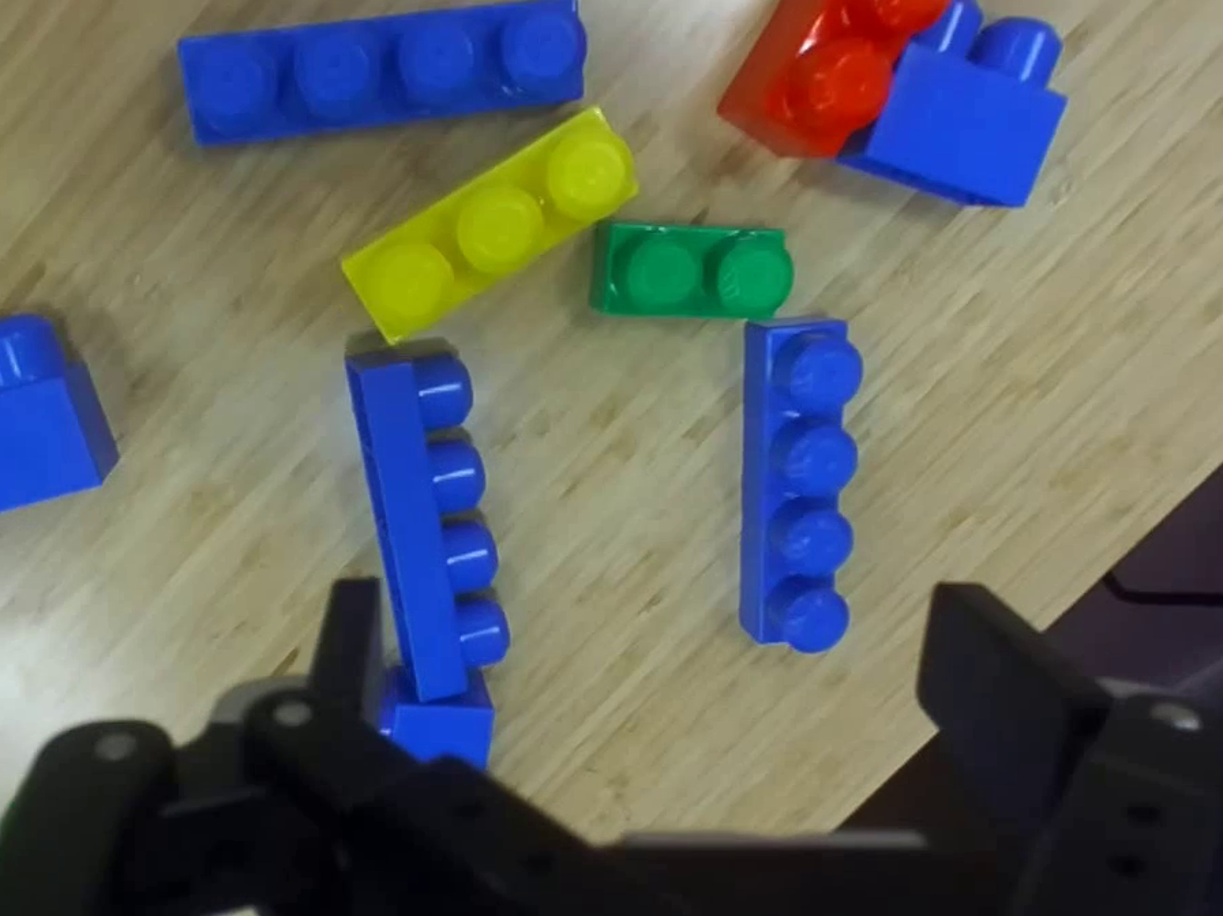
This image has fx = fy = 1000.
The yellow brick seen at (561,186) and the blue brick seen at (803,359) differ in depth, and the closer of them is the yellow brick.
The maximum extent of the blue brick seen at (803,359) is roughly one hundred twenty millimetres.
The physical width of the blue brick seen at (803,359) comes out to thirty-seven millimetres.
